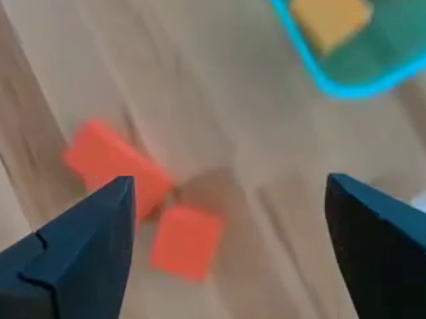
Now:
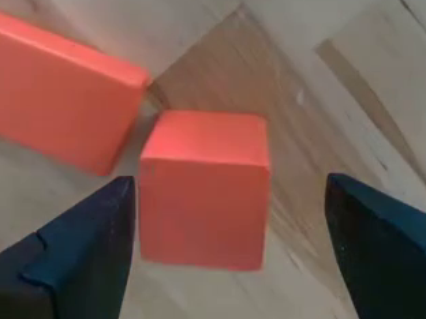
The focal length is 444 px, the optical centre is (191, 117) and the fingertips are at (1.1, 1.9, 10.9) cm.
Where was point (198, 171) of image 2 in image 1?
[187, 225]
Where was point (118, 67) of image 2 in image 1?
[161, 173]
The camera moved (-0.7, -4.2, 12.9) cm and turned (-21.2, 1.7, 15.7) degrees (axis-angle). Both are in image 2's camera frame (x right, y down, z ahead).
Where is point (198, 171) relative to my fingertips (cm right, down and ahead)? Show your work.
Same point in image 1: (187, 225)
Lens distortion: small
Corrected for the turn = (187, 225) rotated by (21.2, -1.7, -15.7) degrees = (181, 59)
Shift in y = 59 - 171 = -112 px
Pixels from centre = 59 - 117 = -58 px
Depth = (focal length * move down - pixels from centre * move ahead) / shift = (444 * (-4.2) - (-58) * 12.9) / (-112) = (-1864.8 - (-748.2)) / (-112) = -1116.6 / (-112) = 10.0 cm
Right of the camera = (x - centre x) * depth / focal length = (198 - 191) * 10.0 / 444 = 0.2 cm
Down from the camera = (y - centre y) * depth / focal length = (171 - 117) * 10.0 / 444 = 1.2 cm
From the fingertips = (right, down, depth) - fingertips = (0.2, 1.2, 10.0) - (1.1, 1.9, 10.9) = (-0.9, -0.7, -0.9) cm
Between the fingers? yes
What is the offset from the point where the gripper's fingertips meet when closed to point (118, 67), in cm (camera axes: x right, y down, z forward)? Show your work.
Same point in image 1: (161, 173)
Lens distortion: small
Corrected for the turn = (161, 173) rotated by (21.2, -1.7, -15.7) degrees = (141, 16)
Shift in y = 16 - 67 = -51 px
Pixels from centre = 16 - 117 = -101 px
Depth = (focal length * move down - pixels from centre * move ahead) / shift = (444 * (-4.2) - (-101) * 12.9) / (-51) = (-1864.8 - (-1302.9)) / (-51) = -561.9 / (-51) = 11.0 cm
Right of the camera = (x - centre x) * depth / focal length = (118 - 191) * 11.0 / 444 = -1.8 cm
Down from the camera = (y - centre y) * depth / focal length = (67 - 117) * 11.0 / 444 = -1.2 cm
From the fingertips = (right, down, depth) - fingertips = (-1.8, -1.2, 11.0) - (1.1, 1.9, 10.9) = (-2.9, -3.1, 0.1) cm
Between the fingers? no
